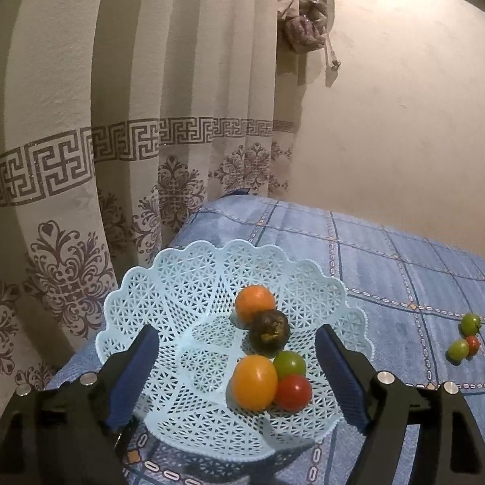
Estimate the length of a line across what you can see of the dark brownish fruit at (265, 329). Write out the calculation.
Real size ≈ 3.6 cm
Endpoints: (251, 321), (287, 343)
Apparent size = sqrt((287 - 251)^2 + (343 - 321)^2) = 42 px
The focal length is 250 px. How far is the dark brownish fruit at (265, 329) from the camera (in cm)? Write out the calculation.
Depth = focal length * real size / apparent size = 250 * 3.6 / 42 = 21.4 cm
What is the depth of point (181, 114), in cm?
35.6
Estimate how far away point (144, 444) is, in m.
0.138
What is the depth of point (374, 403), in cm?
6.1
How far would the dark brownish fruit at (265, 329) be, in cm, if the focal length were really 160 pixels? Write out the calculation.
Depth = focal length * real size / apparent size = 160 * 3.6 / 42 = 13.7 cm
